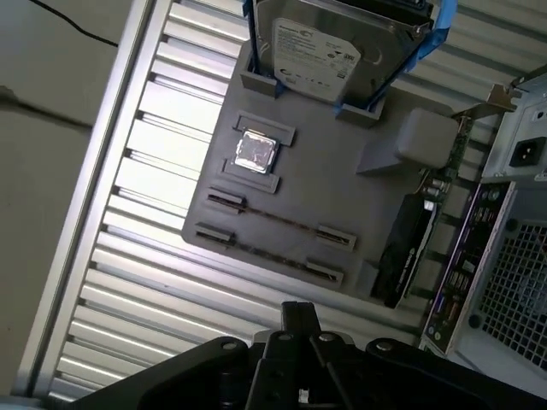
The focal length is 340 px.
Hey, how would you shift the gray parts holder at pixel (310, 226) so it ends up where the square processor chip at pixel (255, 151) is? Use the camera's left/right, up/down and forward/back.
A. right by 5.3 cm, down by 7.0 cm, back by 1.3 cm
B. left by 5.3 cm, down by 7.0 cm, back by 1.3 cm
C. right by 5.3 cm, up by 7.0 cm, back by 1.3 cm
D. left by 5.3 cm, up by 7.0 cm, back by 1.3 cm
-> D
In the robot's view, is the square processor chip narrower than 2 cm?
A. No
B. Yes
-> A
